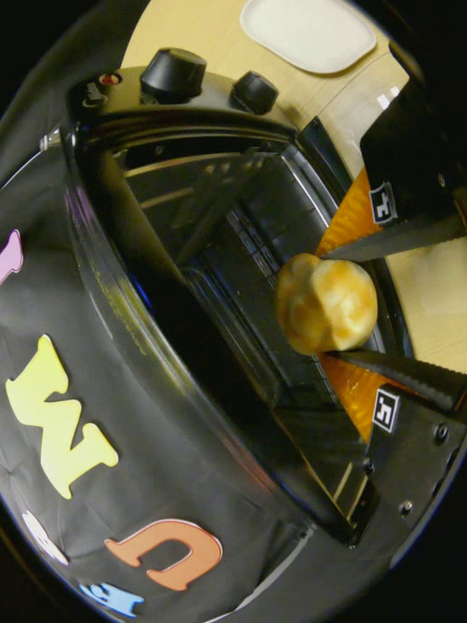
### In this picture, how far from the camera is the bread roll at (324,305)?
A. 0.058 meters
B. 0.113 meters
B. 0.113 meters

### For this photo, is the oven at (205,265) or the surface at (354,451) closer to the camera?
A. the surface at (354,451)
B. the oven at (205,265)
A. the surface at (354,451)

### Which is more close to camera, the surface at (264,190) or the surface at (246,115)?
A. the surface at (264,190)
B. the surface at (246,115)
B. the surface at (246,115)

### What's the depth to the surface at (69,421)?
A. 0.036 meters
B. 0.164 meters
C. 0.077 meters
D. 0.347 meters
D. 0.347 meters

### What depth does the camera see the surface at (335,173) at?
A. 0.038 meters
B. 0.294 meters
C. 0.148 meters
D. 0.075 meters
C. 0.148 meters

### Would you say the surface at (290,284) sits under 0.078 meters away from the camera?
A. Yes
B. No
B. No

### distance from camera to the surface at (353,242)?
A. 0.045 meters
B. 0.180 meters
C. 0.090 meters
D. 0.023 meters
C. 0.090 meters

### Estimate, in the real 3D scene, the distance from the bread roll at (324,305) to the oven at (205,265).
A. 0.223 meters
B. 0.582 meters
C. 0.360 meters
A. 0.223 meters

